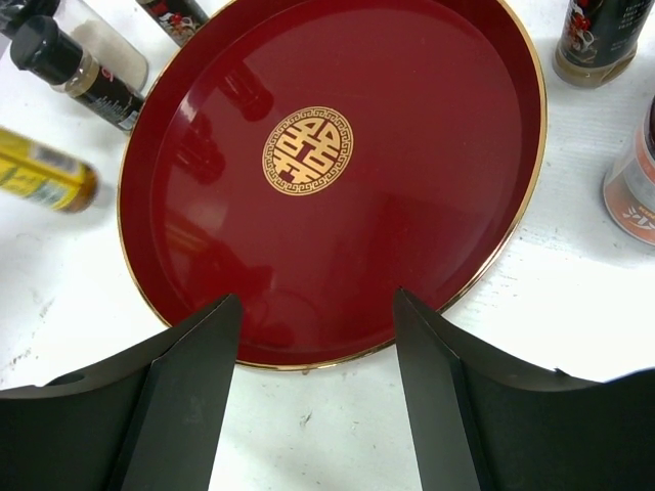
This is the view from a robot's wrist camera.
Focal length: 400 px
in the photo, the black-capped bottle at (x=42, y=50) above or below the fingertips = Above.
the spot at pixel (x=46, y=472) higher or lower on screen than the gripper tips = Lower.
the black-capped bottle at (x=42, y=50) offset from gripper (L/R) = Left by 18.6cm.
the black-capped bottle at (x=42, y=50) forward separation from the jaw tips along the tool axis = 19.4cm.
